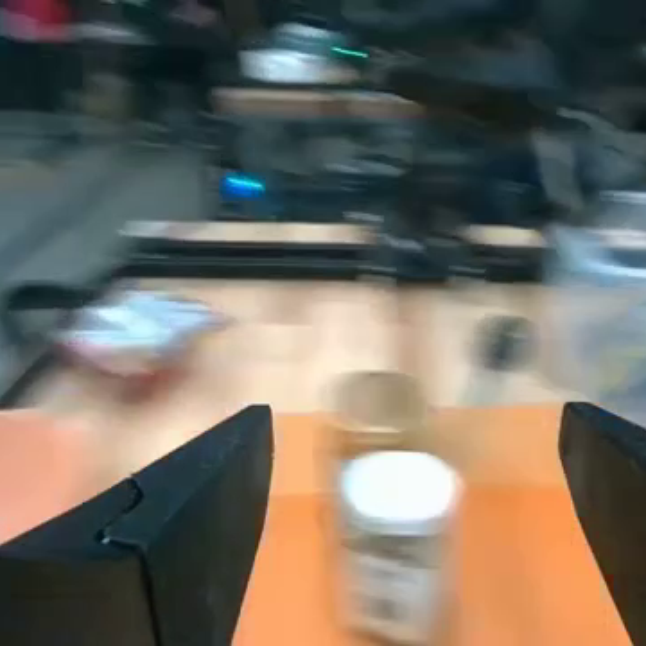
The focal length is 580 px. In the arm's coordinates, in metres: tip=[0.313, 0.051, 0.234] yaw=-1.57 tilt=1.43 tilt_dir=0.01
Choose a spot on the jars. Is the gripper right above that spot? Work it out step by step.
Jars: at (397, 541)
Spot straight below the gripper: below the image
Error right in the image ≈ -0.002 m
Error up in the image ≈ 0.107 m
Image right, in the arm's axes = (cos(yaw), sin(yaw)) = (cos(-1.57), sin(-1.57)) = (0.001, -1.000)
Image up, in the arm's axes = (-sin(yaw), cos(yaw)) = (1.000, 0.001)
Move = error right · image right + error up · image up = -0.002 · (0.001, -1.000) + 0.107 · (1.000, 0.001) = (0.107, 0.002) m
Goal = tip + move = (0.313, 0.051) + (0.107, 0.002) = (0.420, 0.053) m
Length of the move = √(0.107² + 0.002²) = 0.107 m
Lined up (within 0.02 m)? 0.107 ≥ 0.02, so no
